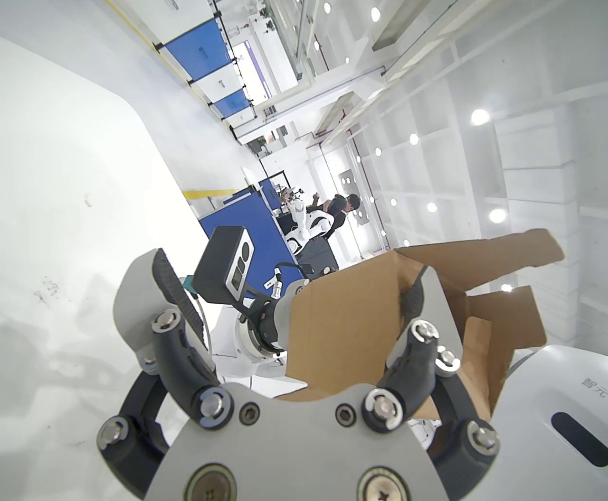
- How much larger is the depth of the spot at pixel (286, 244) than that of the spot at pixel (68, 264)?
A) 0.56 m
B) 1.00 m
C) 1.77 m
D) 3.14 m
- B
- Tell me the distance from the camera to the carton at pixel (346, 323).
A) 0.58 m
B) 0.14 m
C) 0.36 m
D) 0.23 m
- B
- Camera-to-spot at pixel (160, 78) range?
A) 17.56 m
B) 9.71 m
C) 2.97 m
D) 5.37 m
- C
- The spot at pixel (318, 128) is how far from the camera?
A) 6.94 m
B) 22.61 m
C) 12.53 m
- A
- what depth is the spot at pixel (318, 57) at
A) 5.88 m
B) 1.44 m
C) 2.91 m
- A
